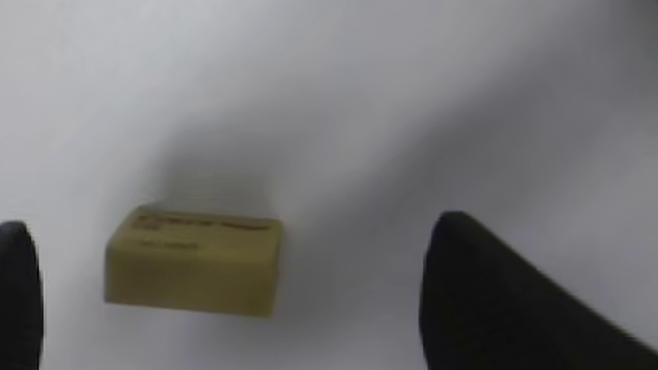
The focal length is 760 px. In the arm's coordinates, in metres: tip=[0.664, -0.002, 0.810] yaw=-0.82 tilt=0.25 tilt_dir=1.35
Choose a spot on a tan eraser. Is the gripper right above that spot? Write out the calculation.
Tan eraser: pixel (173, 261)
Spot straight below the gripper: (252, 216)
Error right in the picture ≈ -0.013 m
Error up in the picture ≈ -0.005 m
Picture right, in the arm's axes = (cos(yaw), sin(yaw)) = (cos(-0.82), sin(-0.82)) = (0.682, -0.731)
Picture up, in the arm's axes = (-sin(yaw), cos(yaw)) = (0.731, 0.682)
Move = error right × picture right + error up × picture up = -0.013 × (0.682, -0.731) + (-0.005) × (0.731, 0.682) = (-0.013, 0.006) m
Target = tip + move = (0.664, -0.002) + (-0.013, 0.006) = (0.651, 0.004) m
Length of the move = √((-0.013)² + 0.006²) = 0.014 m
Lined up (within 0.02 m)? 0.014 < 0.02, so yes
